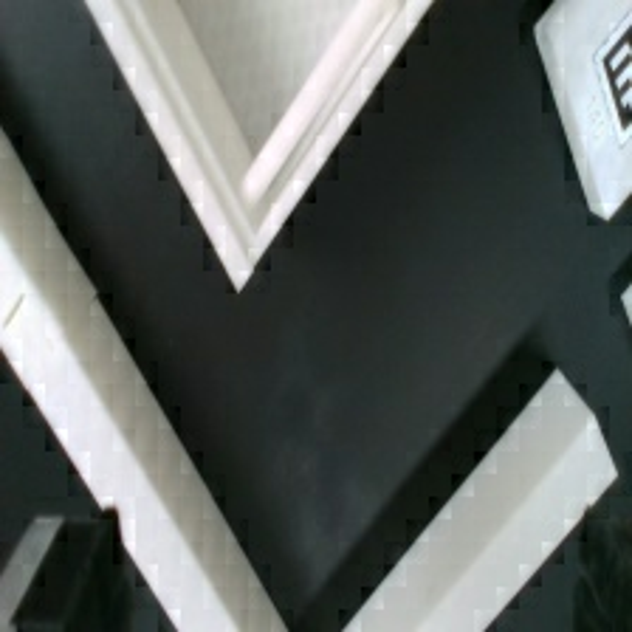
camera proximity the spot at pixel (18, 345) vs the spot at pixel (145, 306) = the spot at pixel (18, 345)
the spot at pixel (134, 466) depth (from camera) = 178 millimeters
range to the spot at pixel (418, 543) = 219 millimeters
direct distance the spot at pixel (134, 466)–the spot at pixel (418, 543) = 132 millimeters
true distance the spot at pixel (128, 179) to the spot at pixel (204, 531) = 92 millimeters
